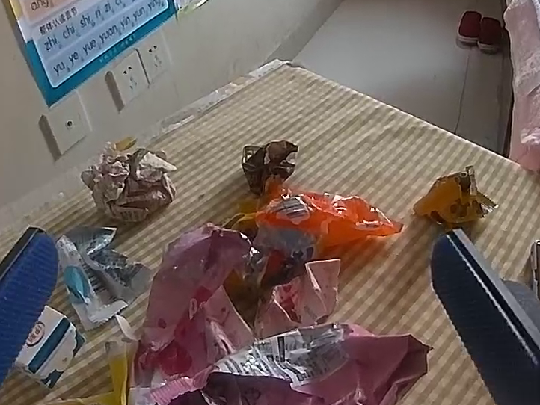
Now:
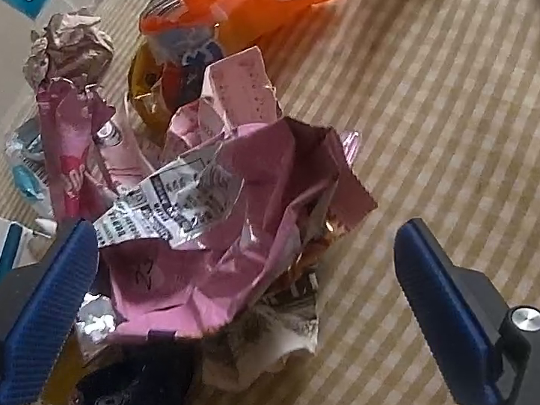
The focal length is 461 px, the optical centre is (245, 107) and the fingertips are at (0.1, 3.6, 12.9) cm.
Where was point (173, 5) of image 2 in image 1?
[300, 212]
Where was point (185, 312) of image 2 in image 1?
out of view
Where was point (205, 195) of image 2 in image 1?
[311, 360]
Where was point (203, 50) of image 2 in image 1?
[303, 250]
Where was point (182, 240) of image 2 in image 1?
[297, 385]
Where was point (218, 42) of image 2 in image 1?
[315, 248]
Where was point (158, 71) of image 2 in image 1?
[263, 251]
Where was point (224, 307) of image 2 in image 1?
out of view
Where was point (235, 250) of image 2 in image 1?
[348, 400]
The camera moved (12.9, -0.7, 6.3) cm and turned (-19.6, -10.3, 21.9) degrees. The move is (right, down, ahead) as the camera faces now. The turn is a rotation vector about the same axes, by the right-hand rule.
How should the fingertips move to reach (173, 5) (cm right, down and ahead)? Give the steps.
Same point in image 1: (300, 212)
Lens distortion: small
With the camera's turn undone = (300, 212) rotated by (19.6, 10.3, -21.9) degrees = (391, 11)
Parallax in x = 391 - 173 = 218 px
Pixels from centre = 391 - 245 = 146 px
Depth = (focal length * move right - pixels from centre * move ahead) / parallax = (461 * 12.9 - 146 * 6.3) / 218 = (5946.9 - 919.8) / 218 = 5027.1 / 218 = 23.1 cm
Right of the camera ~ -3.7 cm
Down from the camera ~ -5.3 cm
From the fingertips = (right, down, depth) - fingertips = (-3.7, -5.3, 23.1) - (0.1, 3.6, 12.9) = (-3.8, -8.9, 10.2) cm
Would closing now pinch that exact spot? no
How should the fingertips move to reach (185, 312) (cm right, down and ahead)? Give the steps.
Same point in image 1: out of view, so can't triangulate
Depth by eye ~ 14.4 cm
Right of the camera ~ -2.0 cm
Down from the camera ~ 7.0 cm
From the fingertips = (right, down, depth) - fingertips = (-2.0, 7.0, 14.4) - (0.1, 3.6, 12.9) = (-2.1, 3.4, 1.5) cm
Would closing now pinch that exact spot? no
